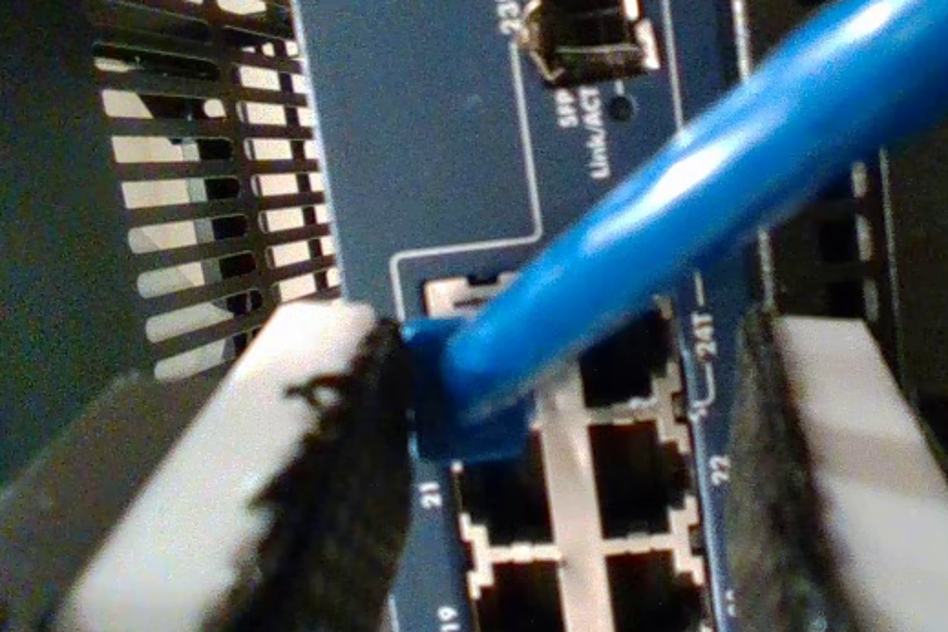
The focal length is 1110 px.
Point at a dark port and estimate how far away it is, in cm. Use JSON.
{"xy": [521, 623], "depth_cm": 13.3}
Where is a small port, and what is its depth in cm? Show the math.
Position in the image: (654, 603)
Endpoints: (614, 612), (699, 602)
Size in pixels = sqrt((699 - 614)^2 + (612 - 602)^2) = 86 px
True size ≈ 1.0 cm
Distance from the camera = focal length * true size / size in pixels = 1110 * 1.0 / 86 = 12.9 cm
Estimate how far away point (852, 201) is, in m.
0.104
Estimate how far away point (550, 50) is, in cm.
11.7
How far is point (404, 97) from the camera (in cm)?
12.0
